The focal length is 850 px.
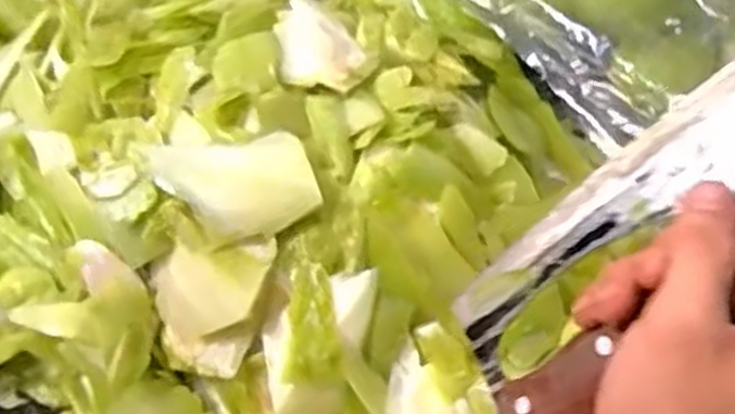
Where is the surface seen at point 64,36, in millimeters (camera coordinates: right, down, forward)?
(-182, -104, 536)

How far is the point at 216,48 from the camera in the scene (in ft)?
1.680

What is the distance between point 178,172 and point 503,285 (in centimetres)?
18.1

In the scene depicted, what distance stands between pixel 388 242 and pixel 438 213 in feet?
0.116

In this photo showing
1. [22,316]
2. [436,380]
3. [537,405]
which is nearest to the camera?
[537,405]

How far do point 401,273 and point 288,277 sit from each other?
5.7 cm

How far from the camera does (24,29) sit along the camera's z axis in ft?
1.911

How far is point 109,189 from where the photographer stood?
0.458 meters

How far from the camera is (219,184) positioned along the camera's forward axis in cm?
44.6

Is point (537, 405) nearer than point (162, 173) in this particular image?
Yes

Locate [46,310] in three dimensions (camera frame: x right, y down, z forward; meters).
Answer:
(-0.166, 0.054, 0.466)

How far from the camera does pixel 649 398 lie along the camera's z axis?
0.268 meters

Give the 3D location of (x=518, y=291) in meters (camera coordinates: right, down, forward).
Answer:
(0.066, 0.036, 0.363)

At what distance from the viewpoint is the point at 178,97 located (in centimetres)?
48.7

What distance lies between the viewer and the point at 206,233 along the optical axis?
1.449 feet

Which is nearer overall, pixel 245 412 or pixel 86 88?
pixel 245 412

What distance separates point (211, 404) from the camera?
444mm

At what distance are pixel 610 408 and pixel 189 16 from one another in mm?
384

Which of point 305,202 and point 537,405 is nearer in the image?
point 537,405

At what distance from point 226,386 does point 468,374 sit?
0.121 metres

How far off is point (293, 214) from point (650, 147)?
0.619 feet

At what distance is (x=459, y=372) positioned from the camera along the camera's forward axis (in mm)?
422

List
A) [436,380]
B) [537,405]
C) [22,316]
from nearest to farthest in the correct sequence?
1. [537,405]
2. [436,380]
3. [22,316]
